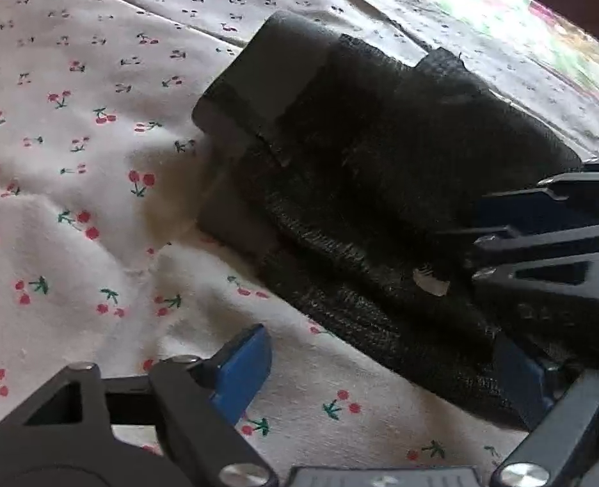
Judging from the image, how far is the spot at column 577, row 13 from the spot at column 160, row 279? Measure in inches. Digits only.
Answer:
86.7
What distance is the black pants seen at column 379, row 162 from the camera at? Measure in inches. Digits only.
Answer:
9.1
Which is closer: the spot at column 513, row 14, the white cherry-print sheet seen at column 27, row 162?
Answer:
white cherry-print sheet seen at column 27, row 162
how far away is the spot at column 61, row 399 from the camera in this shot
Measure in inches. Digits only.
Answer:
3.3
